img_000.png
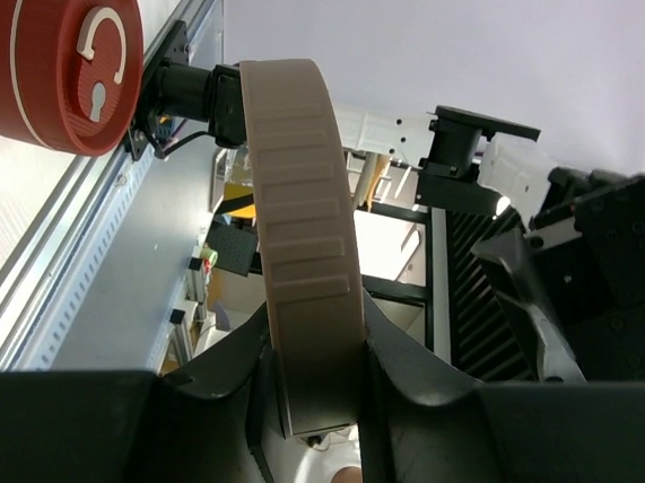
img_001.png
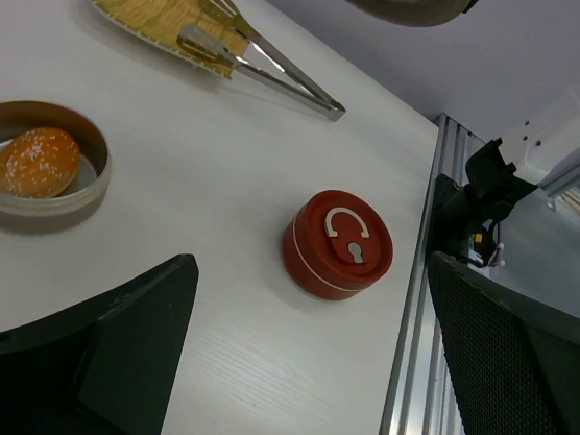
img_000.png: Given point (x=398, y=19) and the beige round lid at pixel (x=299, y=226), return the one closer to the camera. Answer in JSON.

{"estimate": "beige round lid at pixel (x=299, y=226)"}

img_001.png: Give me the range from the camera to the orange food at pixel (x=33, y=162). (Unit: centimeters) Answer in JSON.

{"estimate_cm": 33.7}

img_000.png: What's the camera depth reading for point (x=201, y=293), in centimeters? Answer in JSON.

{"estimate_cm": 101.6}

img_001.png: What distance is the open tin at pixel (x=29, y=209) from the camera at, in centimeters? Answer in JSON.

{"estimate_cm": 32.2}

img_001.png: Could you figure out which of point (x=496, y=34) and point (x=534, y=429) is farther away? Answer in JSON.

{"estimate": "point (x=496, y=34)"}

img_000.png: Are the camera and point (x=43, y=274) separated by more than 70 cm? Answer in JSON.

{"estimate": false}

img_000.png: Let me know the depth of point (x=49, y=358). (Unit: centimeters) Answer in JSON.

{"estimate_cm": 40.6}

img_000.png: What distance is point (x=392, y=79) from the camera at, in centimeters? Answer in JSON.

{"estimate_cm": 84.3}

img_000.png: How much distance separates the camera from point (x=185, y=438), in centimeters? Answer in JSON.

{"estimate_cm": 4.3}

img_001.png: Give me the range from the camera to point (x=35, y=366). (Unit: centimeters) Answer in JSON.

{"estimate_cm": 6.7}

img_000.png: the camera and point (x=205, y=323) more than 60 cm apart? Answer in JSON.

{"estimate": true}

